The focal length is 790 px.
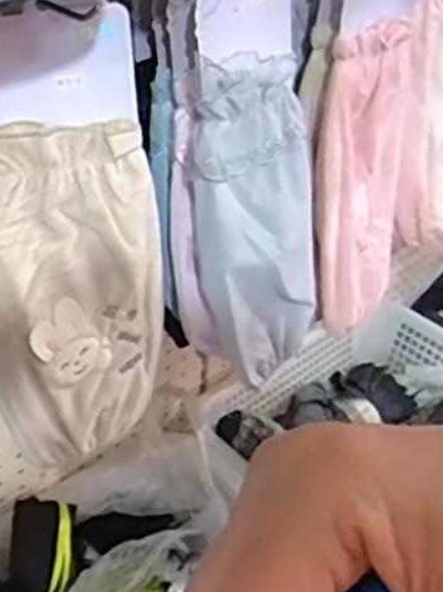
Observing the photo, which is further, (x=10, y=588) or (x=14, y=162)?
(x=10, y=588)

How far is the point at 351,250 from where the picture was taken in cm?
73.9

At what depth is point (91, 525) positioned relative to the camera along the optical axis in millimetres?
800

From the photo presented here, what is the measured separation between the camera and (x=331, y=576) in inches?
6.35

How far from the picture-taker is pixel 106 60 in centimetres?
50.3

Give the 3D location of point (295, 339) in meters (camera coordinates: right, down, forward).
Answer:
(0.065, 0.037, 0.711)

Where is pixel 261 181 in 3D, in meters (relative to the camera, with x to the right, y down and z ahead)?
(0.030, -0.086, 0.587)

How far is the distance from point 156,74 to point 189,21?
0.048 meters

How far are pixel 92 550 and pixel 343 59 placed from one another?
0.517 m

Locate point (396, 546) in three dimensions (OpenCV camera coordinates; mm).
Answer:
(35, 50, 165)

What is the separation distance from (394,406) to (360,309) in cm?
30.7

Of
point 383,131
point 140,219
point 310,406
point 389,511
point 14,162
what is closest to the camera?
point 389,511

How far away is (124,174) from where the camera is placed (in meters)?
0.531

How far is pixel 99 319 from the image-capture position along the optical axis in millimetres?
568

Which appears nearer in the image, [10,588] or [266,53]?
[266,53]

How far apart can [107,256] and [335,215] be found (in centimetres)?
24.6

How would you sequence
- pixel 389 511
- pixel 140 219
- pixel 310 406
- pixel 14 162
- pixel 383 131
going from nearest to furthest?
pixel 389 511
pixel 14 162
pixel 140 219
pixel 383 131
pixel 310 406

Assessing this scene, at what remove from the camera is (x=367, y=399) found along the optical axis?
3.385 feet

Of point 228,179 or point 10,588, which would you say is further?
point 10,588

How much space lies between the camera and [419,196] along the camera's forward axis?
0.804 meters

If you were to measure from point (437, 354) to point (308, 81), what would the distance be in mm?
492

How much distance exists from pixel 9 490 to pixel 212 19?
50.9 centimetres

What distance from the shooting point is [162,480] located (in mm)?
810
